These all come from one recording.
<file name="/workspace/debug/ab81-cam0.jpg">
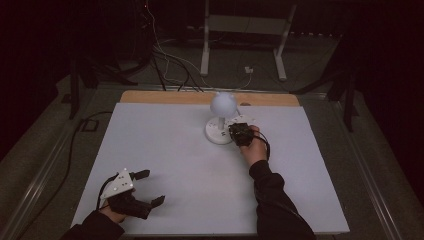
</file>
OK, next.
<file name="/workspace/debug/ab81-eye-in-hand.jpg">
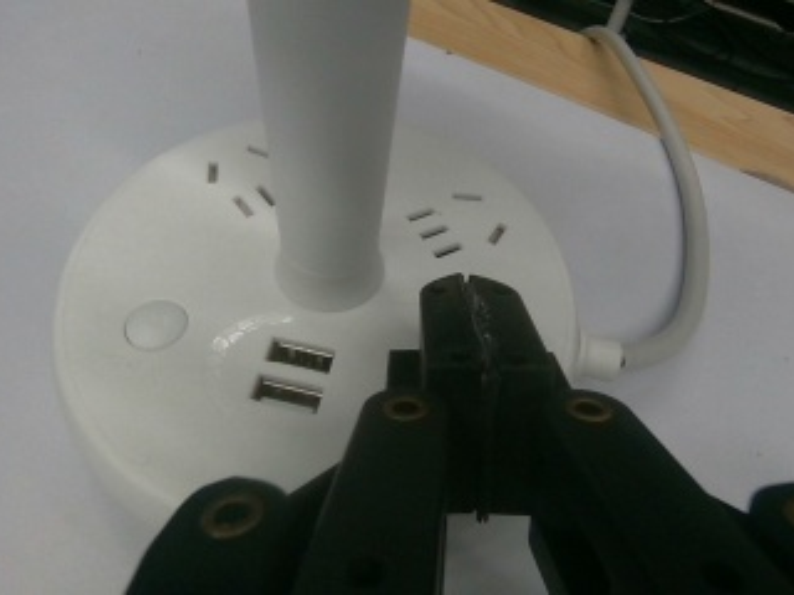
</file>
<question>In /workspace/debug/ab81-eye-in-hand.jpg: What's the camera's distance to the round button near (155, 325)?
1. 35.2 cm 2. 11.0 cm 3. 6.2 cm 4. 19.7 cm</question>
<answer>2.</answer>
